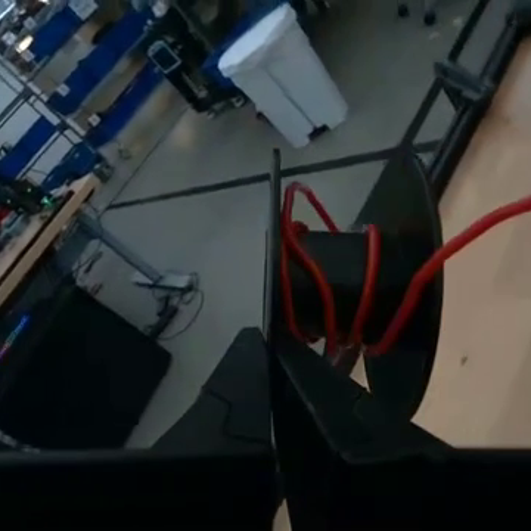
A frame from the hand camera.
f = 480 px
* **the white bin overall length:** 0.60 metres
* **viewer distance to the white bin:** 2.28 metres
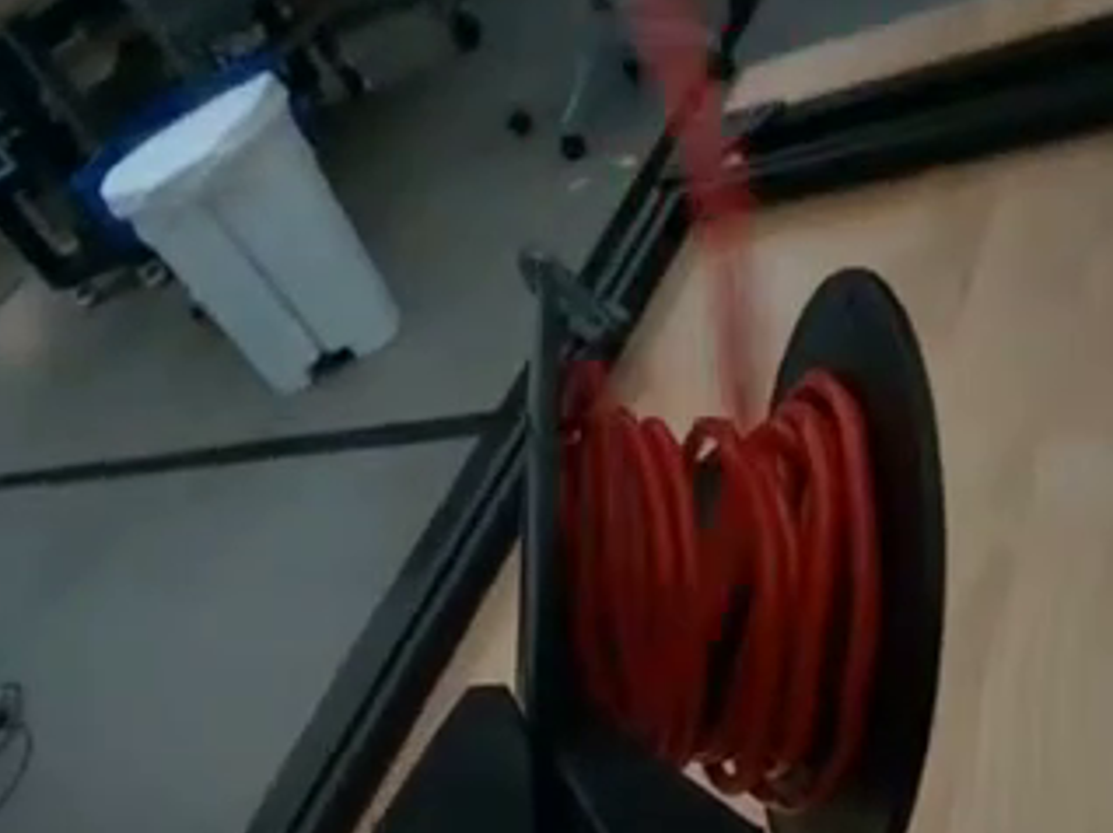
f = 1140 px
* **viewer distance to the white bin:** 2.33 metres
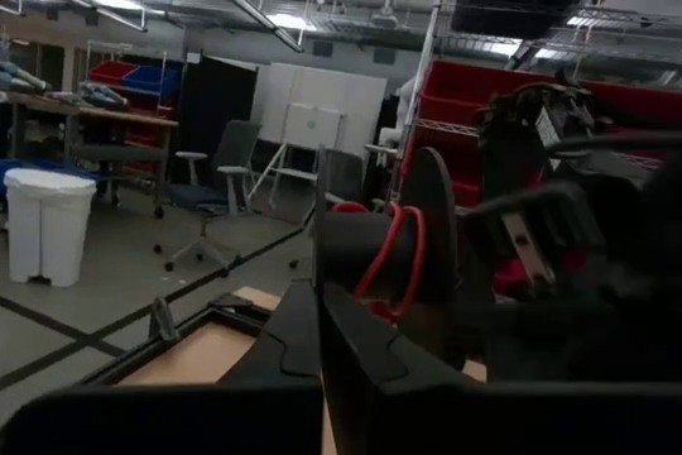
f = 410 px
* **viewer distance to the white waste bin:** 2.15 metres
